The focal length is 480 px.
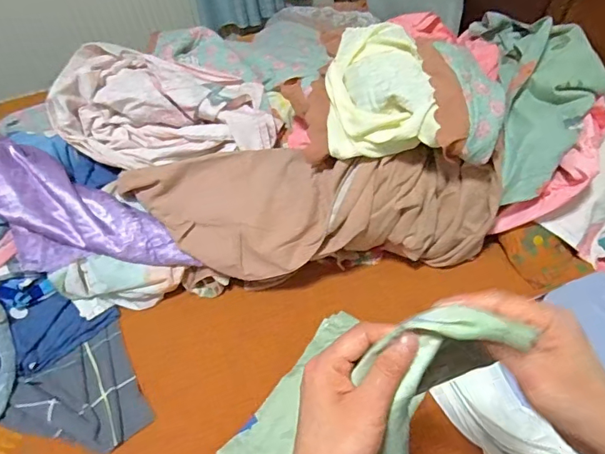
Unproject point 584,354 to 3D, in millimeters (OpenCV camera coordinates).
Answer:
(170, 77, 292)

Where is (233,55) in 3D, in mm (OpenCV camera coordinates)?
(-163, -405, 1137)

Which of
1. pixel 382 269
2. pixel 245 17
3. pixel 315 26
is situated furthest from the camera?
pixel 245 17

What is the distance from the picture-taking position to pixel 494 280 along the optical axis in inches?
39.03

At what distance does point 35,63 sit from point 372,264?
68.05 inches

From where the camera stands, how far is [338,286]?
3.425 feet

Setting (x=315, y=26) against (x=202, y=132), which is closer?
(x=202, y=132)

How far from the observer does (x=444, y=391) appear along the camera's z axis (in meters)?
0.85

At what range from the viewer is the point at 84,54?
100.9cm

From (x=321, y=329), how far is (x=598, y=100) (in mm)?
693

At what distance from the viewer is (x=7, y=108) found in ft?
4.94

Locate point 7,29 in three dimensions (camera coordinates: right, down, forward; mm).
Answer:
(-1137, -761, 1856)

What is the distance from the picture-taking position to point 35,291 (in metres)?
0.99

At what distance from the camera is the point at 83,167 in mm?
1046

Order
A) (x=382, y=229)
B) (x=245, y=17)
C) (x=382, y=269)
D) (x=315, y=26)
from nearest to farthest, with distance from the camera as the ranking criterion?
(x=382, y=229) → (x=382, y=269) → (x=315, y=26) → (x=245, y=17)

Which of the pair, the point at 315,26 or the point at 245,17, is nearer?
the point at 315,26

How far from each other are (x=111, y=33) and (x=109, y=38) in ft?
0.08

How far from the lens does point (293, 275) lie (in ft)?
3.53

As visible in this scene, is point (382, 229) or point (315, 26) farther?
point (315, 26)

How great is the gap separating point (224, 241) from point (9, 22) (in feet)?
5.05

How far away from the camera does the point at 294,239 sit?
96.8 cm

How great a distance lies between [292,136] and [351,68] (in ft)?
0.77

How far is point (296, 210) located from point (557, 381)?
0.71 m
